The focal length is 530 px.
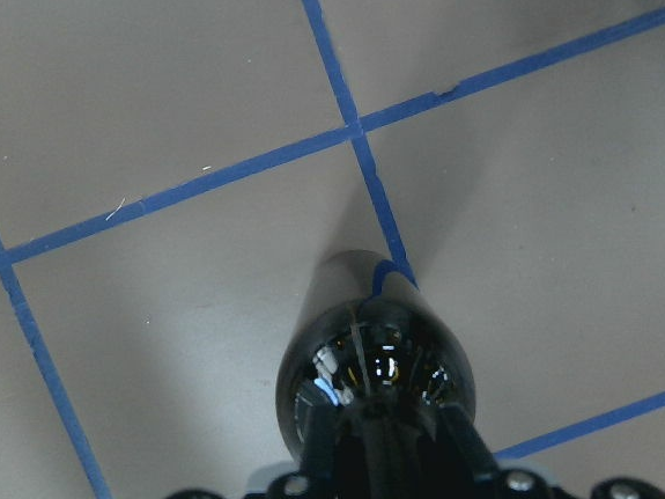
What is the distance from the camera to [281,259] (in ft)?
1.133

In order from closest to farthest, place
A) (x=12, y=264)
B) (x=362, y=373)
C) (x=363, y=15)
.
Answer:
1. (x=362, y=373)
2. (x=363, y=15)
3. (x=12, y=264)

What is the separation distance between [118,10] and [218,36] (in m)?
0.062

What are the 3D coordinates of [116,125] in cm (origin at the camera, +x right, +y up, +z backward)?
(-13.5, 7.7, -33.6)

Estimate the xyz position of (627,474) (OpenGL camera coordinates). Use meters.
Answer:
(0.201, -0.153, -0.360)

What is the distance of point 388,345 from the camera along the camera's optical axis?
0.589 feet

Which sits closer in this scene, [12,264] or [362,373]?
[362,373]

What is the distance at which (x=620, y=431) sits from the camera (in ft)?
1.170

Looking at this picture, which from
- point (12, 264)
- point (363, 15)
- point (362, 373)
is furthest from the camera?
point (12, 264)

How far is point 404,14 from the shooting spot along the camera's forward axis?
0.324 metres

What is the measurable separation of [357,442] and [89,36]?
303 millimetres

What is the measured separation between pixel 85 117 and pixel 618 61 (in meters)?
0.335

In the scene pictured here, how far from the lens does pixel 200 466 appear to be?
0.365m

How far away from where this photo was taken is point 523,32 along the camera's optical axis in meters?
0.324

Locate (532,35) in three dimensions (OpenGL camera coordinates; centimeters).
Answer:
(12.4, 13.3, -32.4)

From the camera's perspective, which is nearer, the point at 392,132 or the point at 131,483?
the point at 392,132

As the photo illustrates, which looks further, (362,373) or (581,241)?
(581,241)

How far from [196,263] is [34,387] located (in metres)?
0.136

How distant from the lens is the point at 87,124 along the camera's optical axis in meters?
0.336

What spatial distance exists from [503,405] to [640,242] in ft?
0.456

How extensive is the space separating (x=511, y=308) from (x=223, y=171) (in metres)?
0.205

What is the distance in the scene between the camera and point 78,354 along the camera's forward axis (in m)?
0.356

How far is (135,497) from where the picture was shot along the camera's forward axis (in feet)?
1.209
